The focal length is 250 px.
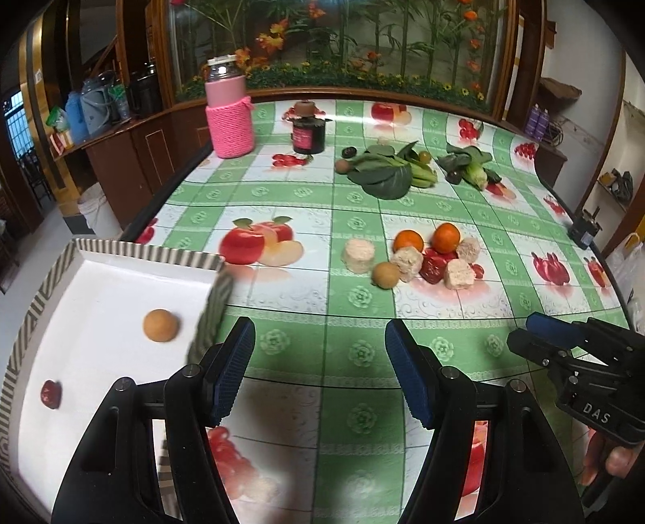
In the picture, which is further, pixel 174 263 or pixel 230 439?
pixel 174 263

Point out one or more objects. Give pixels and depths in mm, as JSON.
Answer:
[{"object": "brown stopper", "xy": [304, 108], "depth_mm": 348}]

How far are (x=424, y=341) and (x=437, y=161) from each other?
14.77 inches

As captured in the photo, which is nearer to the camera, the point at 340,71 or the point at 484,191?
the point at 484,191

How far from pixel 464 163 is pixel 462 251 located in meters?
0.211

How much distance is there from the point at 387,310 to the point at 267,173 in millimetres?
267

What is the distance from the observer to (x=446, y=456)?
4.1cm

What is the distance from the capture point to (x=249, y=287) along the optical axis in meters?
0.217

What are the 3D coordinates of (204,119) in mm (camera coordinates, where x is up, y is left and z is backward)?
(730, 601, -1025)

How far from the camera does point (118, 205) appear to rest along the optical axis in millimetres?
1177

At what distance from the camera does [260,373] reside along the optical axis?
16.5cm

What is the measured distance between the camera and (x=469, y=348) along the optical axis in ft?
0.586

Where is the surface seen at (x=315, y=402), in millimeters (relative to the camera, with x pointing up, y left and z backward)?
(-96, 5, -153)

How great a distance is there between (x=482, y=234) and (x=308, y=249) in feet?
0.738

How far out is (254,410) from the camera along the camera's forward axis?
14.6 cm

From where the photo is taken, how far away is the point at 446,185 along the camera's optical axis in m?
0.357

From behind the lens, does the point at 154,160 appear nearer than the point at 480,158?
No

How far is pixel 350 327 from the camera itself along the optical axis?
195mm
